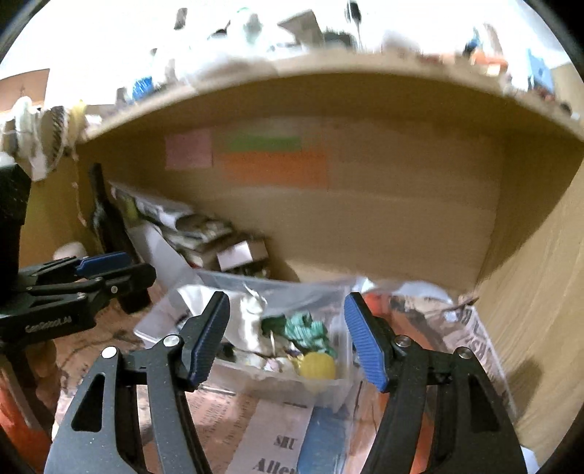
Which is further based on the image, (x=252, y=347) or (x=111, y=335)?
(x=111, y=335)

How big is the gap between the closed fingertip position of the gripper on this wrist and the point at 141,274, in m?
0.11

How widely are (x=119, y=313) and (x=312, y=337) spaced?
376 mm

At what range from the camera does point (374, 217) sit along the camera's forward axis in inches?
14.15

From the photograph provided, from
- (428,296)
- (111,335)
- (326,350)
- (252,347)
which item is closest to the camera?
(252,347)

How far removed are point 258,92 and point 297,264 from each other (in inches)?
12.94

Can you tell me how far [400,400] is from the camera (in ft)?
0.16

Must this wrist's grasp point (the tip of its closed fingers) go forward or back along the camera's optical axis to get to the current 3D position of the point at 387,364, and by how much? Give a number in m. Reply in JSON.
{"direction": "back", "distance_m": 0.063}

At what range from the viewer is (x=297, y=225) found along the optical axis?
41.6cm

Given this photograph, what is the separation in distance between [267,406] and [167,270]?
0.28m

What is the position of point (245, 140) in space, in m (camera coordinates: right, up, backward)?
(-0.076, 0.189, -0.385)

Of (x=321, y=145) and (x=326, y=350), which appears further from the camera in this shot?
(x=321, y=145)

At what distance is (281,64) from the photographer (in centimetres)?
12.7

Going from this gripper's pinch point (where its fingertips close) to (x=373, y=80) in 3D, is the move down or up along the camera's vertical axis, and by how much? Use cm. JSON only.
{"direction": "up", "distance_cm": 16.4}

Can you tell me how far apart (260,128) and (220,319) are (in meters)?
0.36

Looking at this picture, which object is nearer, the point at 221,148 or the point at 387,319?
the point at 387,319

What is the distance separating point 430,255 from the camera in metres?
0.34

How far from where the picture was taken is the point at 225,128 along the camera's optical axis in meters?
0.39

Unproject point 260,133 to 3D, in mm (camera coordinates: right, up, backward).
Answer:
(-46, 195, -370)

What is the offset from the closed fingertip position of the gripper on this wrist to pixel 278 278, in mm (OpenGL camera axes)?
(-18, -40, -343)

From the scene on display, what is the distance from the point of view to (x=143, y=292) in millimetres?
369

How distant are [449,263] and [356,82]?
13.65 inches

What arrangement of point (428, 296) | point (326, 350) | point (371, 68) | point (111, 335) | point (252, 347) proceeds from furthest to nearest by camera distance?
point (428, 296), point (111, 335), point (326, 350), point (252, 347), point (371, 68)

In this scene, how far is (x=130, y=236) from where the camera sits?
0.33 m

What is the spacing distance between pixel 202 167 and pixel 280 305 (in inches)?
12.71

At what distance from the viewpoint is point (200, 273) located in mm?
355

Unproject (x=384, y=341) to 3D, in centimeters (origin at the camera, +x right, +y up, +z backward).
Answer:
(3.8, -3.9, -7.6)
